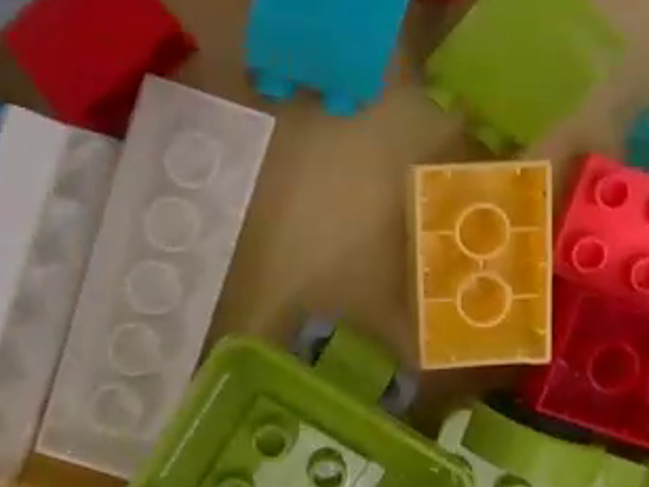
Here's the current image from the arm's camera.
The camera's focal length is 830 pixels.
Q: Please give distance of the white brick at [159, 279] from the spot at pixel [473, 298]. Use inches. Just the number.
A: 3.0
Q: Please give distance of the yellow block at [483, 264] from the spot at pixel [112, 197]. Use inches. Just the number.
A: 3.6
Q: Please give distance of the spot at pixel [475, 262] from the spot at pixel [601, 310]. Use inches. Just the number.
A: 1.4
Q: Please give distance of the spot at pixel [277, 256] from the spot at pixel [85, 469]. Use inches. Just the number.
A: 3.1
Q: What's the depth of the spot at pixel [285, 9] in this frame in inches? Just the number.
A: 7.3
